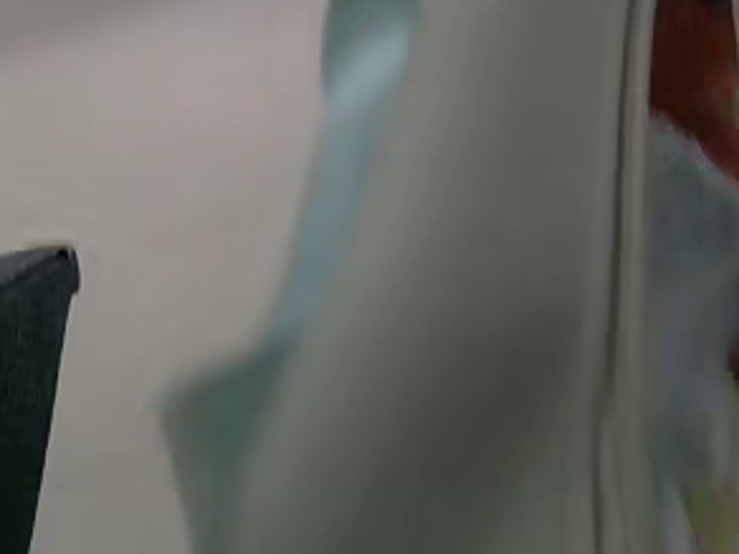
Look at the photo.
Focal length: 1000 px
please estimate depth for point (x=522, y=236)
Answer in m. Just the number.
0.10
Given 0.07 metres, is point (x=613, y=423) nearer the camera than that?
No.
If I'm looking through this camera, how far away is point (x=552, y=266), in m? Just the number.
0.10
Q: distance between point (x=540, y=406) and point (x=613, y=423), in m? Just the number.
0.01
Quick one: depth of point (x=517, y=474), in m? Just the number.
0.09
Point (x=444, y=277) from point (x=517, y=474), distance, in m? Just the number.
0.02
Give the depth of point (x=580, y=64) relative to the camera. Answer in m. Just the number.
0.10
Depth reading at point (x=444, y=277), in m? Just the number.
0.10
